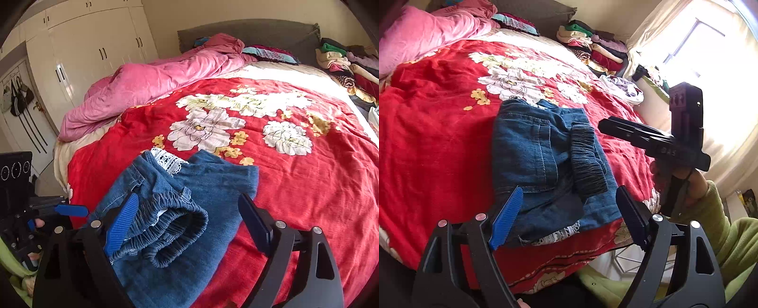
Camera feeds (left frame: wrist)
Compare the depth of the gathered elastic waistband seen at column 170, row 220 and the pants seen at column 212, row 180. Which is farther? the pants
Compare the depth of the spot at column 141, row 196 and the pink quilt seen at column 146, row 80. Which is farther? the pink quilt seen at column 146, row 80
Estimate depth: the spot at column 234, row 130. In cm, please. approx. 28.3 centimeters
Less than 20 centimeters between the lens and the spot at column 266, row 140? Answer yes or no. no
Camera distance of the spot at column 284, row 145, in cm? approx. 22.3 centimeters
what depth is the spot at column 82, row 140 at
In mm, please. approx. 509 millimeters
